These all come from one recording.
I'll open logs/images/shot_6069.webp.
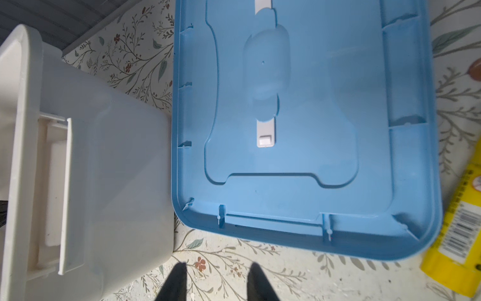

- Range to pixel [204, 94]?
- 26.8 centimeters or so.
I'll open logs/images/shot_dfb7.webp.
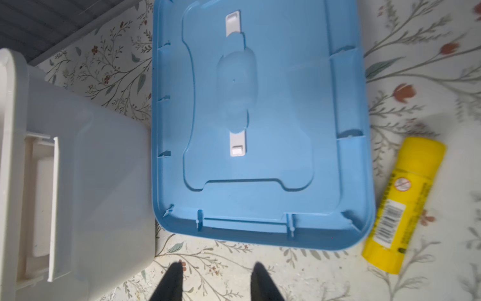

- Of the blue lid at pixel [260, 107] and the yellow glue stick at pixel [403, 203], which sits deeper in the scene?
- The blue lid is the more distant one.
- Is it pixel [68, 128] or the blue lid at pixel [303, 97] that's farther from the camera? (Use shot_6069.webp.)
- The blue lid at pixel [303, 97] is deeper.
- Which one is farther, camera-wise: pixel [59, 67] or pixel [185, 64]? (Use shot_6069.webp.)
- The more distant is pixel [185, 64].
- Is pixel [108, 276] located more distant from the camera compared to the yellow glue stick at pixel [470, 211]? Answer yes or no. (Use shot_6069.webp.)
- Yes
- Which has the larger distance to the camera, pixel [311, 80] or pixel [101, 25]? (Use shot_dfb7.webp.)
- Pixel [101, 25] sits farther back.
